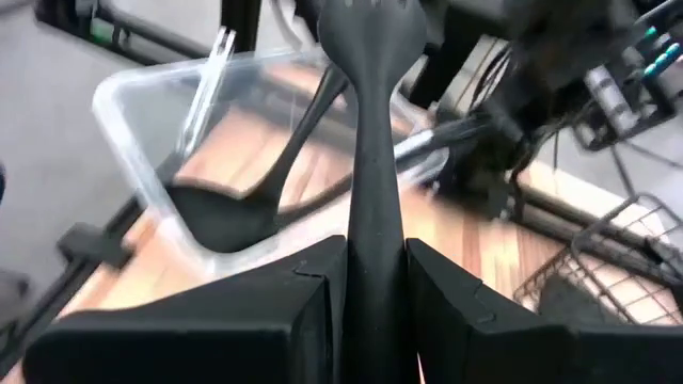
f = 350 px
What's the distance to the black ladle located at (x=231, y=213) from the camera position? Reply in plain English.
About 12.7 inches from the camera.
The surface at (x=620, y=189) — depth? Reply in plain English.
Looks like 94.2 inches.
does the handle located at (x=372, y=170) exceed 3 inches in distance from the camera
(yes/no)
yes
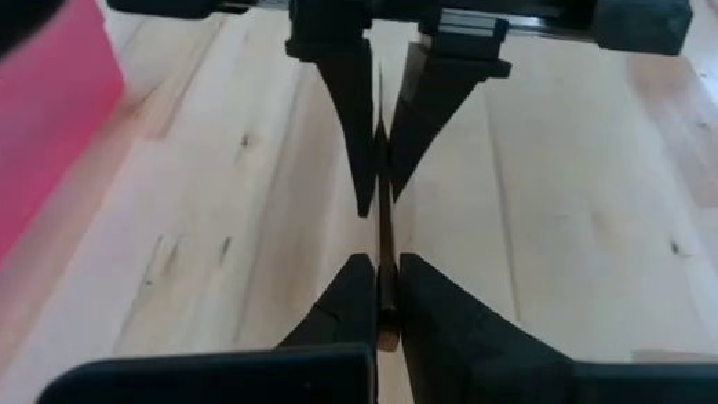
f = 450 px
What's the distance to the surface at (x=215, y=203) from the camera position? Reply in plain English.
About 9.7 inches from the camera.
The surface at (x=517, y=350) — depth? Reply in plain English.
Looks like 2.4 inches.
does the surface at (x=317, y=337) exceed 1.2 inches in distance from the camera
(yes/no)
yes
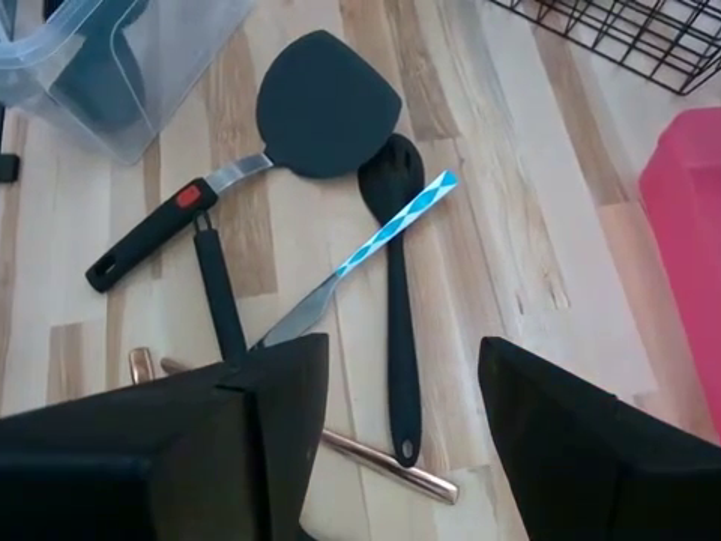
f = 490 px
What's the distance to the black spoon located at (x=395, y=271) from the camera position? Reply in plain English.
About 14.8 inches from the camera.
The round black turner located at (x=328, y=102) — depth? Reply in plain English.
Looks like 15.9 inches.
does the surface at (x=424, y=352) exceed 30 inches in distance from the camera
(yes/no)
no
